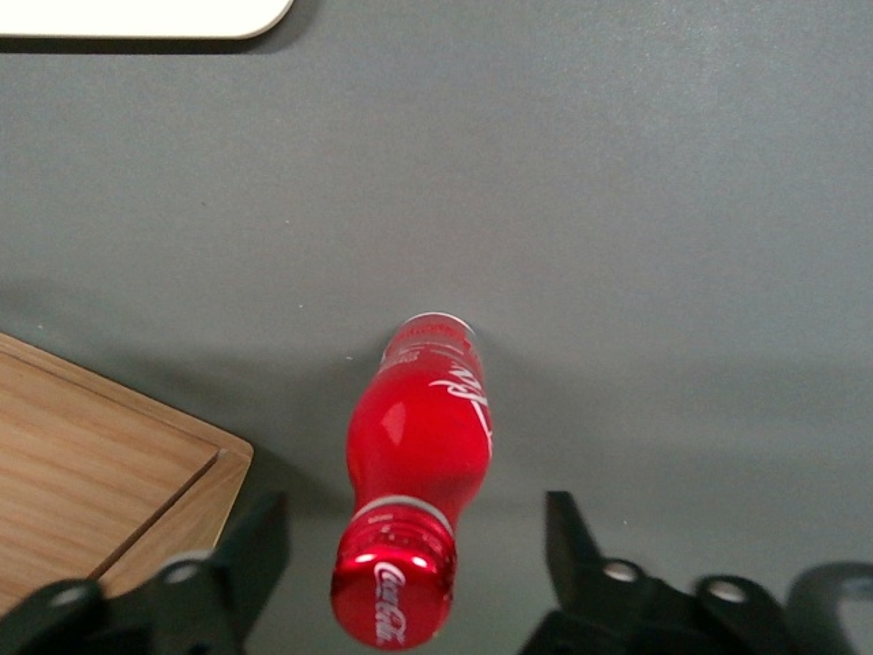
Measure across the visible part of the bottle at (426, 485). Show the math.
True span ≈ 4.3 cm
Edges: (346, 463), (472, 498)
Span in pixels = √((472 − 346)² + (498 − 463)²) = 131 px
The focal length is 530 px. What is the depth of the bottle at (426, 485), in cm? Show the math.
Distance from the camera = focal length × true span ÷ span in pixels = 530 × 4.3 ÷ 131 = 17.4 cm
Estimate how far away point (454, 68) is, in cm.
25.8
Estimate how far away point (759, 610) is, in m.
0.087
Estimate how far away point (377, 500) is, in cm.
14.3
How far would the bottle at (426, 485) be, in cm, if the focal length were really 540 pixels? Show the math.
Distance from the camera = focal length × true span ÷ span in pixels = 540 × 4.3 ÷ 131 = 17.7 cm
